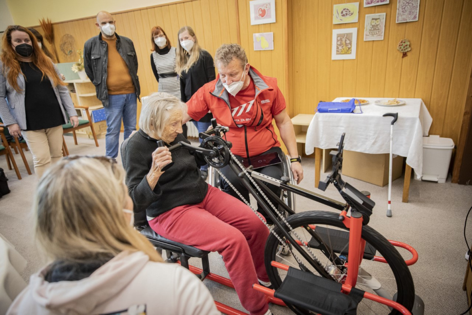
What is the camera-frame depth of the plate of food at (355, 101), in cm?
281.0
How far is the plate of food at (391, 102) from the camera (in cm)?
271.1
